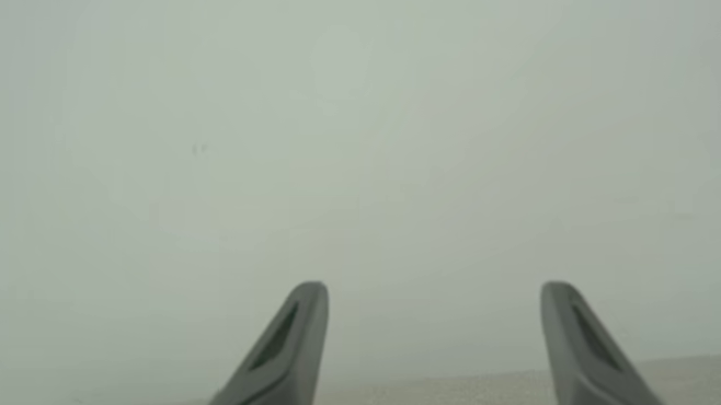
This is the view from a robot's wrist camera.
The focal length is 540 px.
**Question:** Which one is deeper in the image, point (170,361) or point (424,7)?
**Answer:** Point (170,361)

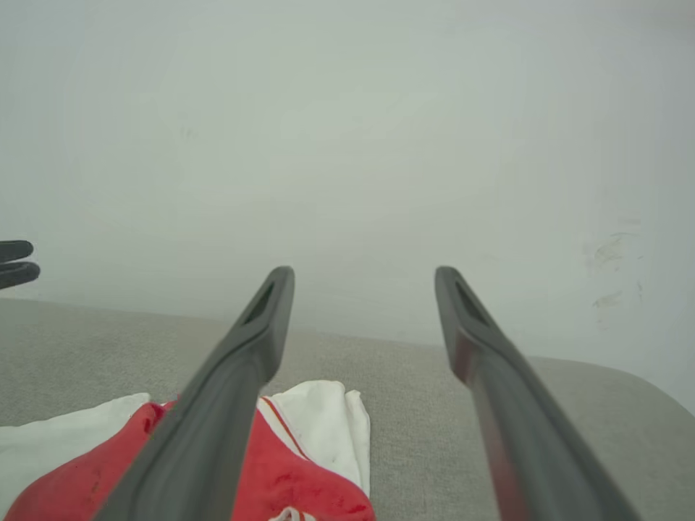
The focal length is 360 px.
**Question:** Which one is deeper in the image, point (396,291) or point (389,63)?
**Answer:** Point (396,291)

